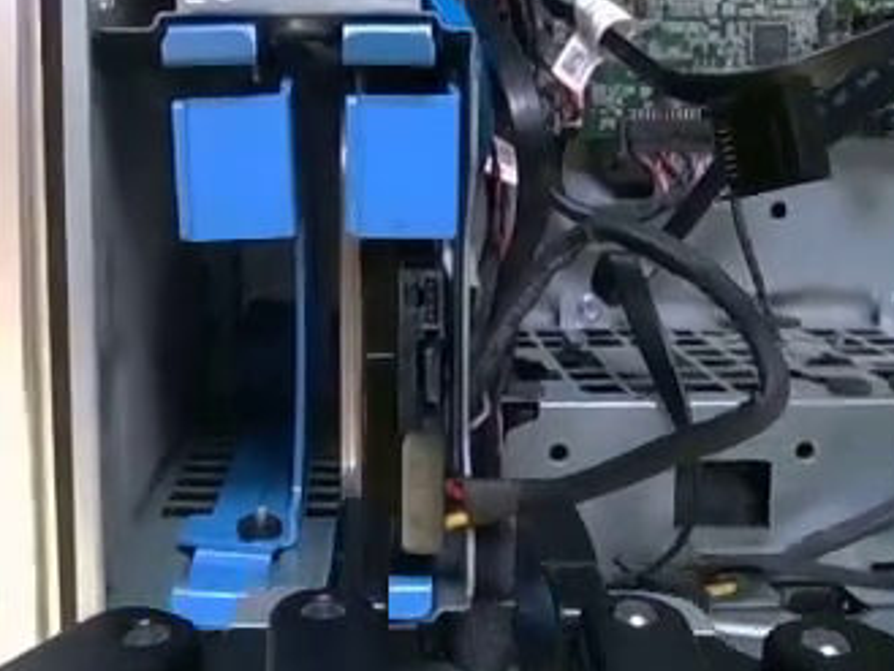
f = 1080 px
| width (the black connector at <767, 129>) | 14 millimeters. |
